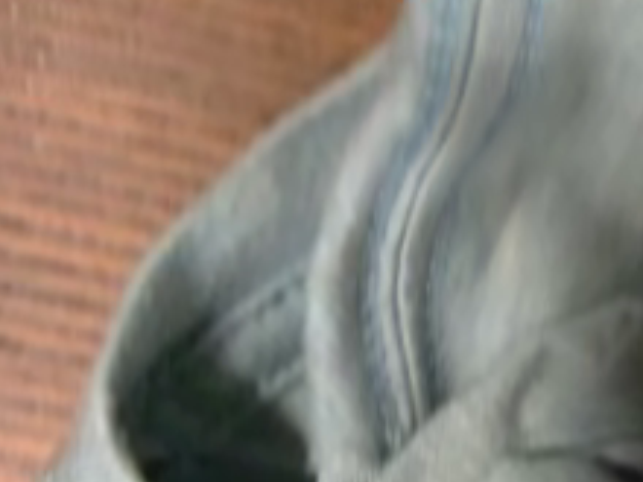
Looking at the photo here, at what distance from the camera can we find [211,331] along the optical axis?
9.2 cm

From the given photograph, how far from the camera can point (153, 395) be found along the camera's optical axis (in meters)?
0.092

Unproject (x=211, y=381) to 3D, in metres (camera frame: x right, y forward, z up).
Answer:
(-0.010, 0.093, -0.013)

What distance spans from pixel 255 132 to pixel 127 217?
15 millimetres

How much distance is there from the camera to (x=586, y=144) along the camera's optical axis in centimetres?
8.4

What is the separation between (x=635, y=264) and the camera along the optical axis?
86 millimetres

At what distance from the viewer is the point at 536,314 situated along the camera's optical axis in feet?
0.289

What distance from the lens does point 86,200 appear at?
100 mm

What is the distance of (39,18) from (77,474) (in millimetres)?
43

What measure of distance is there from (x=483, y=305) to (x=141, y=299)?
30 millimetres

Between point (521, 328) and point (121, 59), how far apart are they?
0.151 feet

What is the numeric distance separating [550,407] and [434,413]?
0.011 meters

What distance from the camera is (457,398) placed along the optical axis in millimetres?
89

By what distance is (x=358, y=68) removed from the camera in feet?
0.306

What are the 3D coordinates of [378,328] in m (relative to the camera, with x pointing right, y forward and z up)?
(0.006, 0.088, -0.008)

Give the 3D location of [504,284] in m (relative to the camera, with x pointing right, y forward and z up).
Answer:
(0.017, 0.088, -0.004)

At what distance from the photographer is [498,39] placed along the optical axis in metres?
0.077
